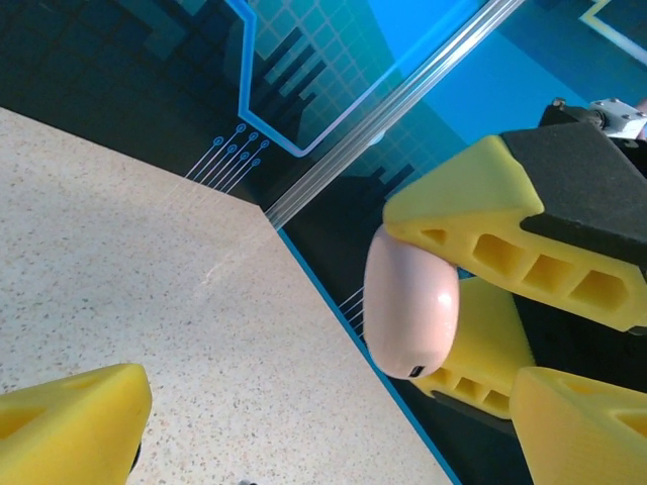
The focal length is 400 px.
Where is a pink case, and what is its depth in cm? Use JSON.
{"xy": [409, 303], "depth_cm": 10.1}
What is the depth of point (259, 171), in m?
0.771
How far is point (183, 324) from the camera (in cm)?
40.0
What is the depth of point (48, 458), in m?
0.062
